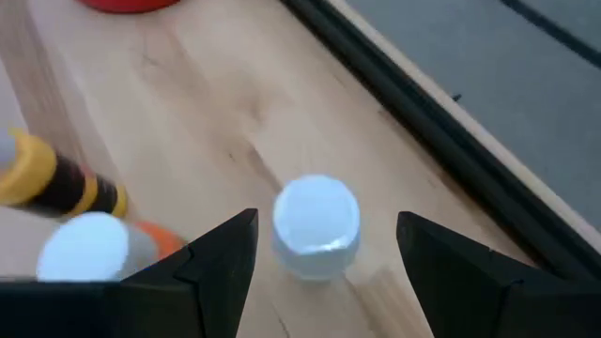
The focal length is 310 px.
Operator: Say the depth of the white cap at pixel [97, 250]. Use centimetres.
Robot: around 9.1 centimetres
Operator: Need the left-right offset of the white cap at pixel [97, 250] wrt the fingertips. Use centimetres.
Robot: left by 7.1 centimetres
